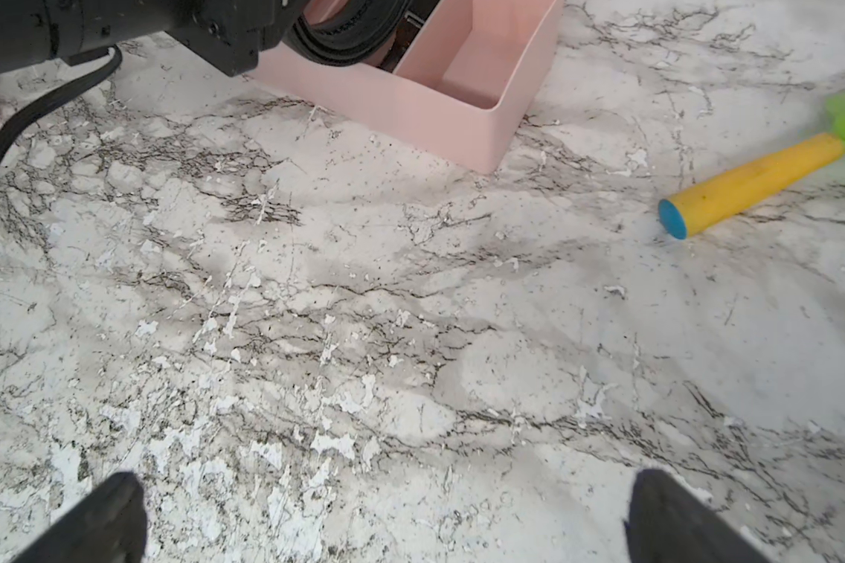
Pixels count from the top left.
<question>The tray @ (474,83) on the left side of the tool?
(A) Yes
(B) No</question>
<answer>B</answer>
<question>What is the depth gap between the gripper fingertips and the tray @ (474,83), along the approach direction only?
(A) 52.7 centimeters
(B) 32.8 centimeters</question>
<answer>B</answer>
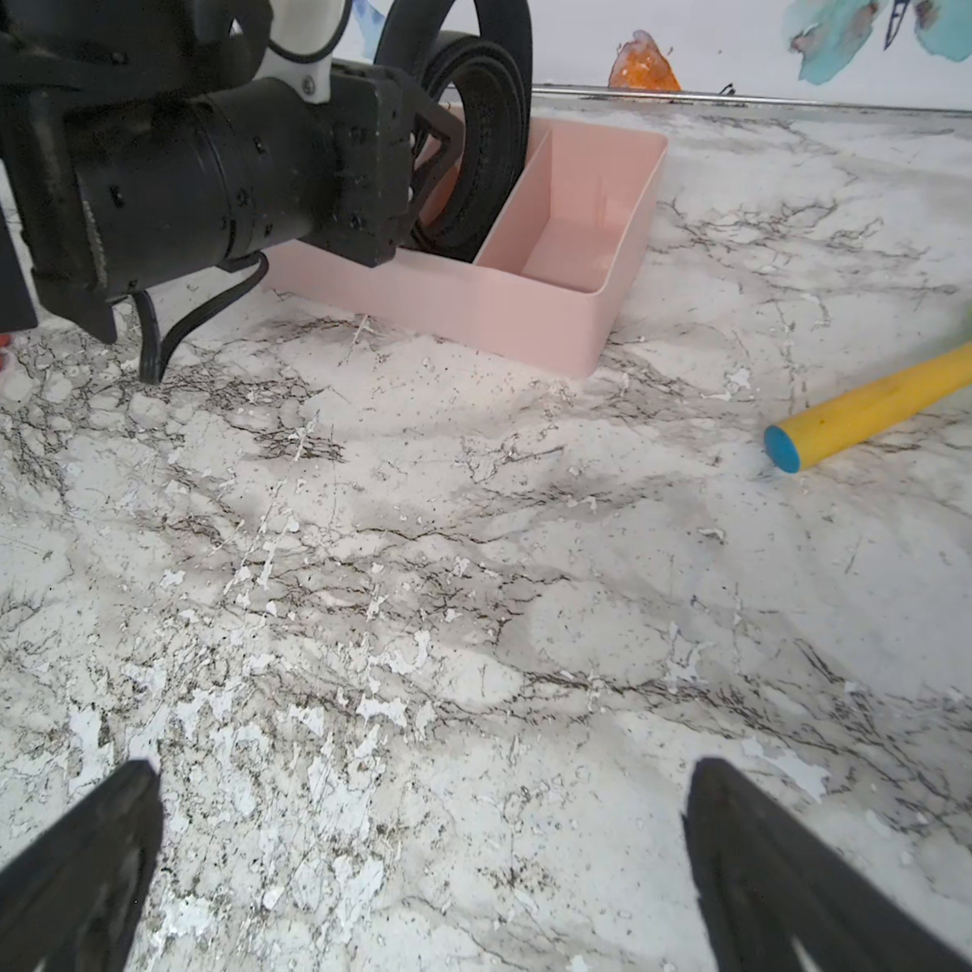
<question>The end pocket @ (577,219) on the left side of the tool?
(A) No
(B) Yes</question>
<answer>A</answer>
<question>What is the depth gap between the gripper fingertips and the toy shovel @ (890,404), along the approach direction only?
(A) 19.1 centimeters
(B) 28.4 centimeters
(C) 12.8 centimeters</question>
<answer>A</answer>
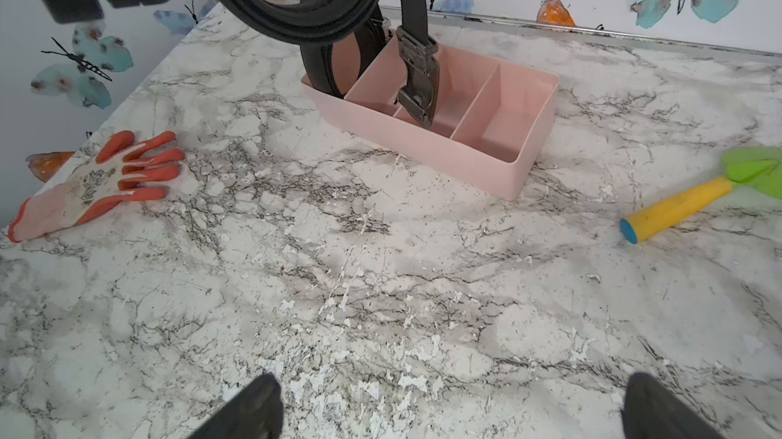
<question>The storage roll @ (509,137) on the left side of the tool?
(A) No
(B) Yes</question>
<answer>A</answer>
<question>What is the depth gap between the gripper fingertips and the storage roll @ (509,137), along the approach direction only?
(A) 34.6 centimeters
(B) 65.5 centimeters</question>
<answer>A</answer>
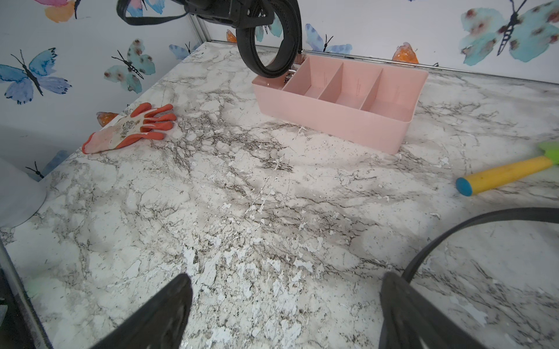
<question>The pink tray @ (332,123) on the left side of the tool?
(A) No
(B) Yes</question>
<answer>A</answer>
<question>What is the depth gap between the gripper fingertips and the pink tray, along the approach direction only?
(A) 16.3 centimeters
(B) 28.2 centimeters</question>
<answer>B</answer>
